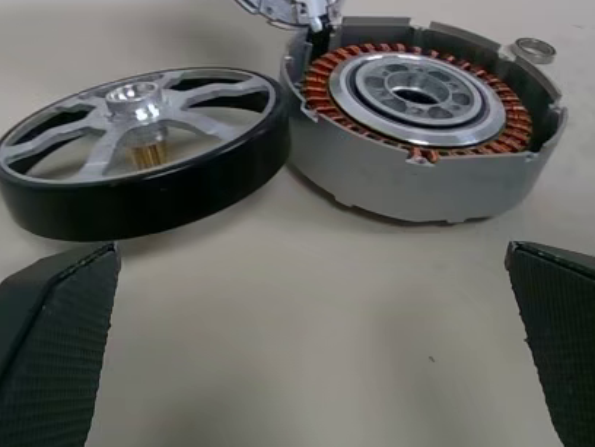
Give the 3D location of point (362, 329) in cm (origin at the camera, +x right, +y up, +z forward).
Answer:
(1.6, -2.7, 14.5)

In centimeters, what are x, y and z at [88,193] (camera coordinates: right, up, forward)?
(-4.7, 0.7, 12.7)

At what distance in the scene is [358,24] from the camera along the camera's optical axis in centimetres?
21.5

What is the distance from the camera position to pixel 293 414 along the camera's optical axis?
125 millimetres

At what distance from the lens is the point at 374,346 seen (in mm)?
141

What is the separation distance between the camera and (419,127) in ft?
0.579

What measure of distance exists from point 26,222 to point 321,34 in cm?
12.5

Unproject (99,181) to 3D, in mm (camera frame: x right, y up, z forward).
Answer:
(-45, 9, 127)

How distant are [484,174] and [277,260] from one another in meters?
0.063

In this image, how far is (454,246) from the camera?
174 millimetres

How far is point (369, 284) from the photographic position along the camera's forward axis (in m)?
0.158

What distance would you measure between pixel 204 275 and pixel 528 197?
115 mm

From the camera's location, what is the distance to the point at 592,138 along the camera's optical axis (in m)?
0.228

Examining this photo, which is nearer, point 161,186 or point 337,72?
point 161,186

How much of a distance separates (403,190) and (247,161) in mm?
50

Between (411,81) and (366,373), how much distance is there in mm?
109

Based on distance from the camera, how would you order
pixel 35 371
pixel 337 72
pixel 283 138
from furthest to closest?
pixel 337 72, pixel 283 138, pixel 35 371

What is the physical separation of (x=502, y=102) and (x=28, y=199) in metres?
0.151

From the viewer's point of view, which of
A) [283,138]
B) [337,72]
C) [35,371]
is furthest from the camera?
[337,72]

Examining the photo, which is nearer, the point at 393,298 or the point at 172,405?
the point at 172,405

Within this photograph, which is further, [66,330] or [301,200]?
[301,200]

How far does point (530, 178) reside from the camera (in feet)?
0.576

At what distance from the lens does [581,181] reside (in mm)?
207
